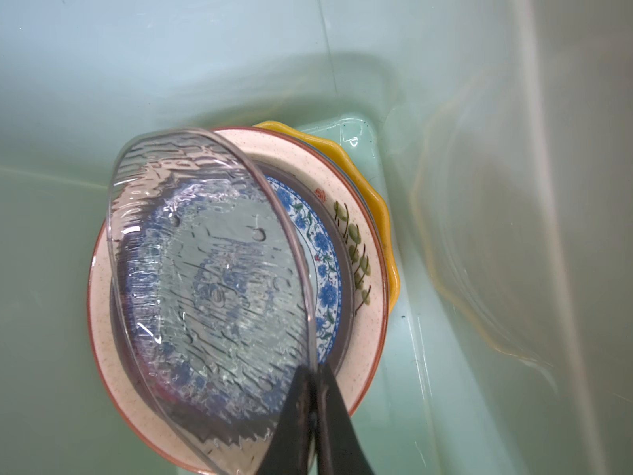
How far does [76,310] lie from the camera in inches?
6.84

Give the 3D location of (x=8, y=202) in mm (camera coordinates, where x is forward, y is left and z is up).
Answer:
(142, 169, 18)

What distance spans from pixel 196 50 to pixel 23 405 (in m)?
0.199

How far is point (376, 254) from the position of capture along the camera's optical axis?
0.139m

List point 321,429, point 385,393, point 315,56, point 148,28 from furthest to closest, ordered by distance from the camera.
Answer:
1. point 385,393
2. point 315,56
3. point 148,28
4. point 321,429

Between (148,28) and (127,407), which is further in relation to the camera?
(127,407)

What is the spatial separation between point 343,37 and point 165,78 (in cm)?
9.9

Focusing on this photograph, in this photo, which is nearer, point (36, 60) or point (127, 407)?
point (36, 60)

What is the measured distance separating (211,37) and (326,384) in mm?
147

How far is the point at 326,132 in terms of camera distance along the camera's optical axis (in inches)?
8.16

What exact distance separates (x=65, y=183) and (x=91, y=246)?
4.2 cm

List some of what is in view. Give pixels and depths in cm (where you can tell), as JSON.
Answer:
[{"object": "yellow scalloped plate", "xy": [392, 279]}, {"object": "blue-flowered plate", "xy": [325, 296], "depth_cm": 15.6}, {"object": "cream plate", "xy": [364, 263], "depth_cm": 14.4}, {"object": "clear glass plate", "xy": [207, 288]}]

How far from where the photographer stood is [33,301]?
152mm

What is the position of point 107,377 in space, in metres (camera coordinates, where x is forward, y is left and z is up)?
(0.158, 0.123, -0.077)

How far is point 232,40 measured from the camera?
12.5cm

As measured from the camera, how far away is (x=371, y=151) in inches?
8.04

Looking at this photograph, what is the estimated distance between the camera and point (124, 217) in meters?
0.155

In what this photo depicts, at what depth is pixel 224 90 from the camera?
0.160 metres
